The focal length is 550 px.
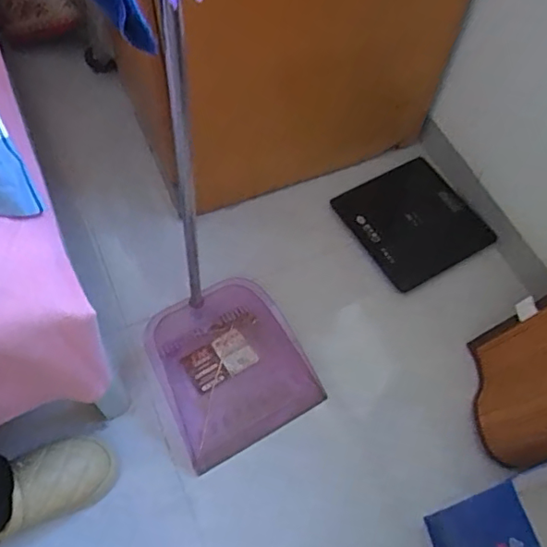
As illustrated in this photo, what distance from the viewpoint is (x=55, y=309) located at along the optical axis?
62.8 cm

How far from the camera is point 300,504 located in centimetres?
90.5

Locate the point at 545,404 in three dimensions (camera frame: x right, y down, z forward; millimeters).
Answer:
(429, 206, 871)

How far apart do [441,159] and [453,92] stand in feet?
0.480

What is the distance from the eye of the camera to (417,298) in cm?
113.1

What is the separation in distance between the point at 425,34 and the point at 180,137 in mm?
676

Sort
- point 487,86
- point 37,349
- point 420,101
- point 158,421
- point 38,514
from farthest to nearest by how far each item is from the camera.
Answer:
point 420,101, point 487,86, point 158,421, point 38,514, point 37,349

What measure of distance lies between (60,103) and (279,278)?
2.589 feet

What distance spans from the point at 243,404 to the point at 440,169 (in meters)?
0.661

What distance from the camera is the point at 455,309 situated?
1104mm

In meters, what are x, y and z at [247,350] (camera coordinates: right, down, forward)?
(-0.049, 0.144, 1.036)

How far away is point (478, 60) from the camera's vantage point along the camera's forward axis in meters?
1.042

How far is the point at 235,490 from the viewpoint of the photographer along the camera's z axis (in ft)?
3.008

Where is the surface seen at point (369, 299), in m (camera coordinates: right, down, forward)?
(0.200, 0.055, 1.157)

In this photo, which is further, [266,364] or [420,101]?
[420,101]

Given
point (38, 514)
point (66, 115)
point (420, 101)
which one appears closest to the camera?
point (38, 514)

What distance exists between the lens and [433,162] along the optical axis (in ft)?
3.999

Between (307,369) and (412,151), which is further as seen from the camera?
(412,151)

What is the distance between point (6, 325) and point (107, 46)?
0.897 m

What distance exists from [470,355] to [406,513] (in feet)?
1.089

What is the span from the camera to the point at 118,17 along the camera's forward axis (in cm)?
47.4

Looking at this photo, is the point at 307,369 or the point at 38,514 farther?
the point at 307,369

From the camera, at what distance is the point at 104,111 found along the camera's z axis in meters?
1.428
